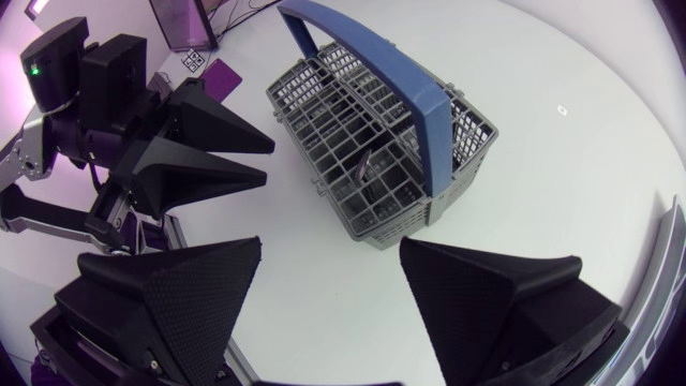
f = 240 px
3D dist point 348,47 to point 234,13 (cm) = 106.7
Distance (point 150,207, point 175,227) (cm) = 35.5
point 271,301 z-depth (cm) = 30.0
farther of point 535,130 and point 348,47 = point 535,130
Distance (point 271,301, point 535,130) (cm) = 44.6
point 175,227 or point 234,13 in front = point 175,227
